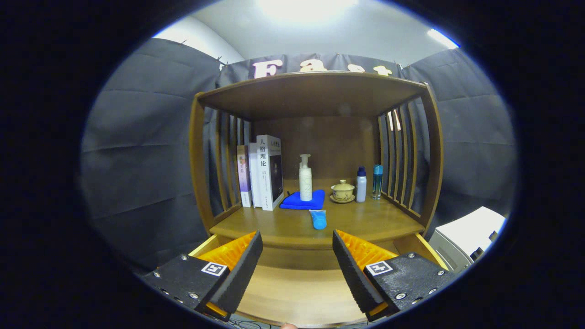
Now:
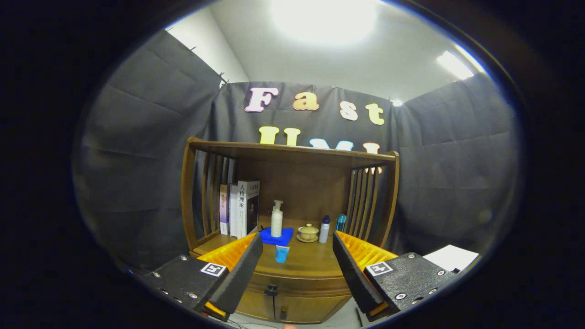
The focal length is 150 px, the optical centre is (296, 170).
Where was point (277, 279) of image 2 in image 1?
[317, 251]
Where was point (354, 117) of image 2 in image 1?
hidden
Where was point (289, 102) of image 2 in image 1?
[295, 69]
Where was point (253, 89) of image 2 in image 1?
[255, 64]
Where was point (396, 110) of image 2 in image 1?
[404, 72]
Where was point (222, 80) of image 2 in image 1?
[221, 63]
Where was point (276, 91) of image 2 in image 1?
[280, 62]
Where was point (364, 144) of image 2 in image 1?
hidden
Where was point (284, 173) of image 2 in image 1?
[305, 129]
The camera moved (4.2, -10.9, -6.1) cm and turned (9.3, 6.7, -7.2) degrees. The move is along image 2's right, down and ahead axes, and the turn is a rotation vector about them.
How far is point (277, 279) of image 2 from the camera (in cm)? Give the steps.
In image 1: (317, 251)
Lens distortion: too large to triangulate
Depth: about 29.4 cm
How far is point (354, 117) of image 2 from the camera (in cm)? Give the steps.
In image 1: hidden, so can't triangulate
Depth: about 114.4 cm
